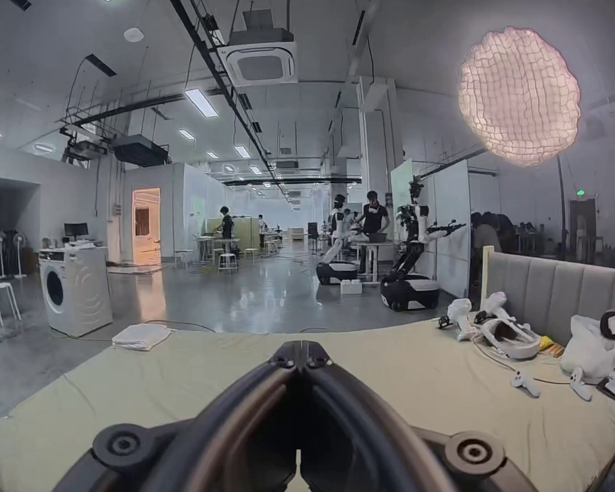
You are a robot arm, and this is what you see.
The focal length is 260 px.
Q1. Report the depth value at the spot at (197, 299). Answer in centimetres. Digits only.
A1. 360.4

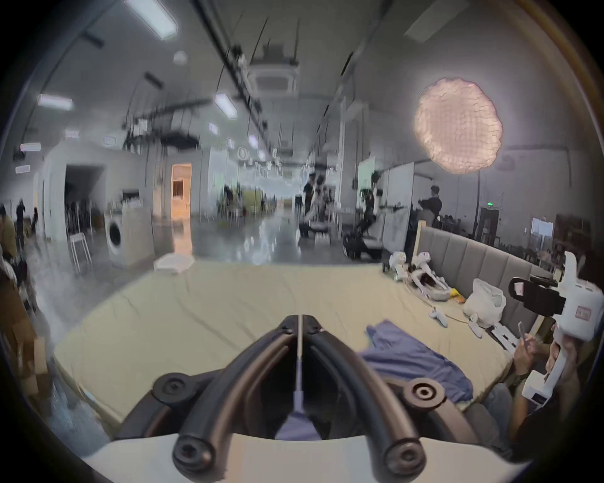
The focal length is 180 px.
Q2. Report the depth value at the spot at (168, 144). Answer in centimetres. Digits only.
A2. 489.3

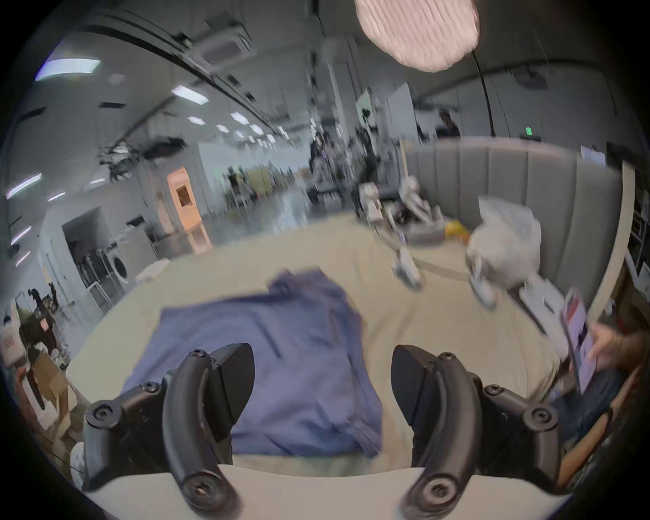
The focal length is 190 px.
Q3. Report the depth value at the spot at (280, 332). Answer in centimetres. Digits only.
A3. 42.0

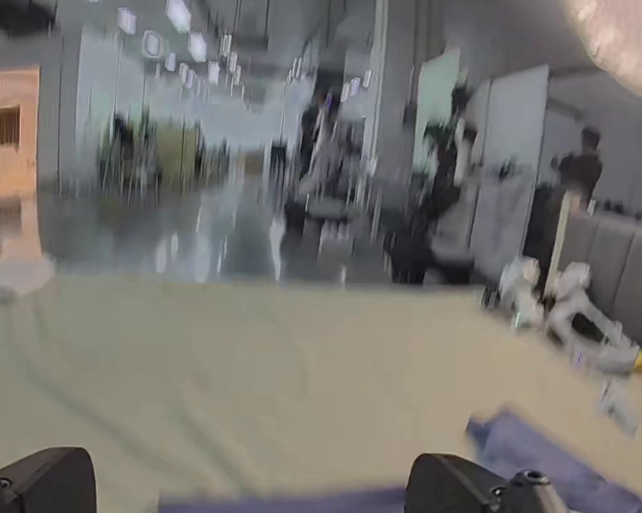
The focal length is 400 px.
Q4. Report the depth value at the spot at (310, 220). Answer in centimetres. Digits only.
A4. 421.8

